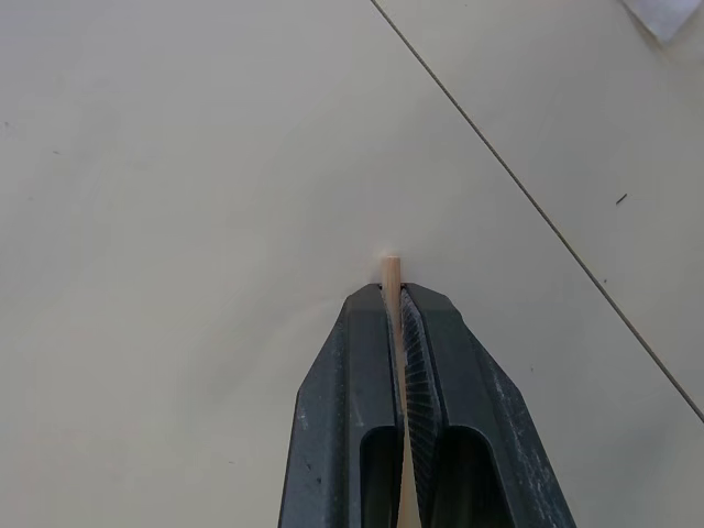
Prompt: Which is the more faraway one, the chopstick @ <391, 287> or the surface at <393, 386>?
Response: chopstick @ <391, 287>

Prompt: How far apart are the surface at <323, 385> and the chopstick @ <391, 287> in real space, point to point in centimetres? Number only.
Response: 4.7

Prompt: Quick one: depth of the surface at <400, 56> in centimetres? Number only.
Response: 11.9

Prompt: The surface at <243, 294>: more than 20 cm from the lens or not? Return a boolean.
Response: false

